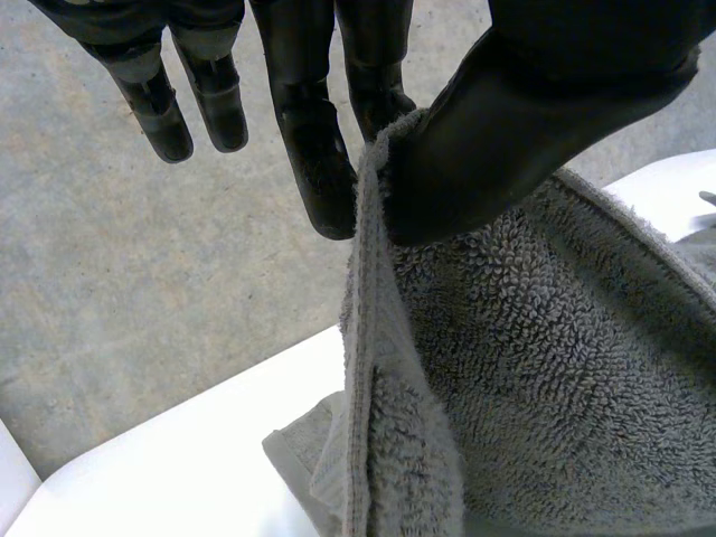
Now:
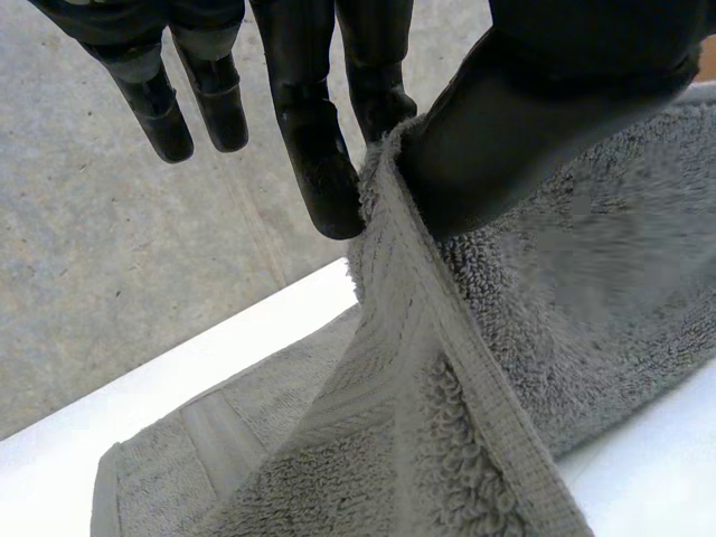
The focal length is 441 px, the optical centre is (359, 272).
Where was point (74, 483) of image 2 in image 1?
[227, 455]
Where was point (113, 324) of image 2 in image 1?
[246, 323]
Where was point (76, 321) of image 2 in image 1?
[218, 319]
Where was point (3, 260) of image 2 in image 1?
[167, 266]
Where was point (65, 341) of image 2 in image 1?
[209, 335]
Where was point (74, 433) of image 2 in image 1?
[219, 413]
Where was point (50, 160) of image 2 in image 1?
[203, 184]
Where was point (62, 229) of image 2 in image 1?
[209, 242]
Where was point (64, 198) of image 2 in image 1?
[212, 215]
